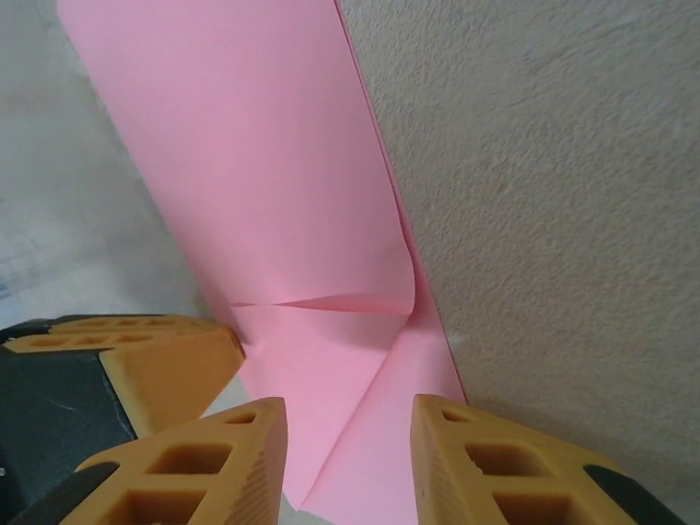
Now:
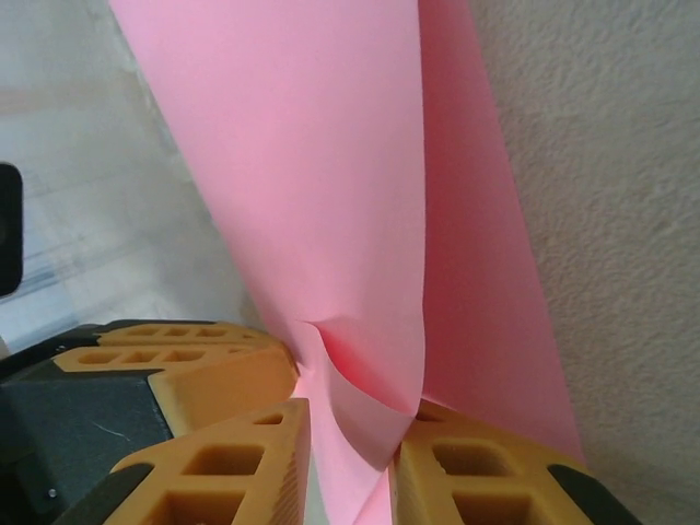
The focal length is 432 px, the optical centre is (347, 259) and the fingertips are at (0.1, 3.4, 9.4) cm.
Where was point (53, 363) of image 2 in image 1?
[4, 347]
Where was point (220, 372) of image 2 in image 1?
[168, 350]
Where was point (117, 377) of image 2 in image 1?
[69, 355]
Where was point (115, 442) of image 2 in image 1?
[67, 416]
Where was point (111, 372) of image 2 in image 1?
[62, 351]
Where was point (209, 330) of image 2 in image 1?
[158, 321]
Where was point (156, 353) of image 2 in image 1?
[107, 337]
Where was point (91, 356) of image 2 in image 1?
[42, 341]
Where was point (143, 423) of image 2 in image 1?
[94, 397]
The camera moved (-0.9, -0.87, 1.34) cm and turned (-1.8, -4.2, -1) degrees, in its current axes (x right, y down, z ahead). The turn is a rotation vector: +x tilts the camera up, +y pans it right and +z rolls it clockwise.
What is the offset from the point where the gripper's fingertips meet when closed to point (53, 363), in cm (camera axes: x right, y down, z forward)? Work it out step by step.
Same point in image 1: (4, 347)
Lens distortion: small
With the camera's turn undone = (4, 347) rotated by (1.8, 4.2, 1) degrees = (53, 323)
Shift in y = 323 - 363 = -40 px
Pixels from centre = 323 - 259 = 64 px
Depth = (focal length × move down - pixels from centre × move ahead) / shift = (432 × (-0.87) - 64 × 1.34) / (-40) = (-375.84 - 85.76) / (-40) = -461.6 / (-40) = 11.5 cm
Right of the camera = (x - centre x) × depth / focal length = (53 - 347) × 11.5 / 432 = -7.8 cm
Down from the camera = (y - centre y) × depth / focal length = (363 - 259) × 11.5 / 432 = 2.8 cm
Offset = (right, down, depth) - fingertips = (-7.8, 2.8, 11.5) - (0.1, 3.4, 9.4) = (-7.9, -0.6, 2.1) cm
Between the fingers? no
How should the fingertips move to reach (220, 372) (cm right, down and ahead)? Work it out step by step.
Same point in image 1: (168, 350)
Lens distortion: small
With the camera's turn undone = (168, 350) rotated by (1.8, 4.2, 1) degrees = (204, 331)
Shift in y = 331 - 372 = -41 px
Pixels from centre = 331 - 259 = 72 px
Depth = (focal length × move down - pixels from centre × move ahead) / shift = (432 × (-0.87) - 72 × 1.34) / (-41) = (-375.84 - 96.48) / (-41) = -472.32 / (-41) = 11.5 cm
Right of the camera = (x - centre x) × depth / focal length = (220 - 347) × 11.5 / 432 = -3.4 cm
Down from the camera = (y - centre y) × depth / focal length = (372 - 259) × 11.5 / 432 = 3.0 cm
Offset = (right, down, depth) - fingertips = (-3.4, 3.0, 11.5) - (0.1, 3.4, 9.4) = (-3.5, -0.4, 2.1) cm
Between the fingers? no
